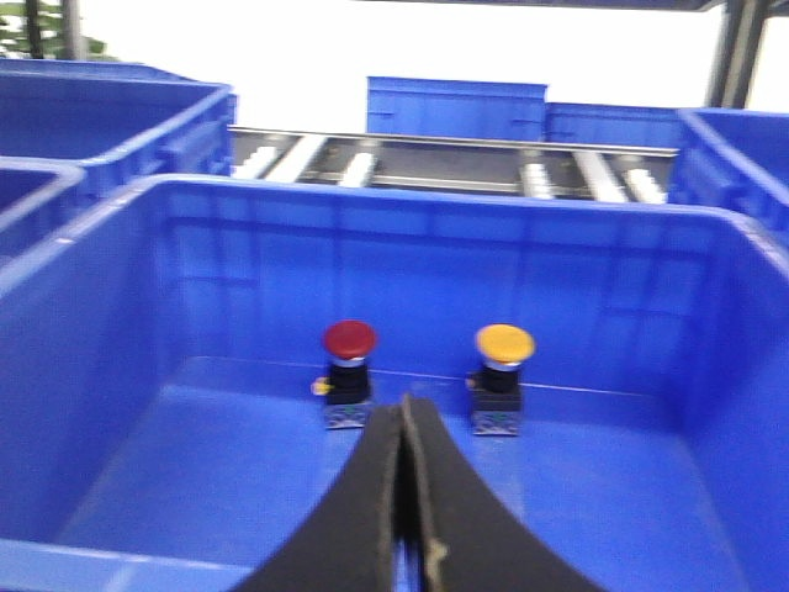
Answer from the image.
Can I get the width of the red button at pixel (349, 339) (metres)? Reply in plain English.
The red button at pixel (349, 339) is approximately 0.035m in width.
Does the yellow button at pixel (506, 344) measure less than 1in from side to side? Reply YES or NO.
NO
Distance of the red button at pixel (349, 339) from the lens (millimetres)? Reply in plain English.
Relative to the camera, the red button at pixel (349, 339) sits at a depth of 406mm.
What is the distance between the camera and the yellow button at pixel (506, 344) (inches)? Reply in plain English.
The yellow button at pixel (506, 344) is at a depth of 15.9in.
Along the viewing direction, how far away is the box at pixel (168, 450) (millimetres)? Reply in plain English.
The estimated depth of the box at pixel (168, 450) from the camera is 413mm.
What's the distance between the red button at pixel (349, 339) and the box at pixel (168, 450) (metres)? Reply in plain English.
The direct distance between the red button at pixel (349, 339) and the box at pixel (168, 450) works out to 0.145m.
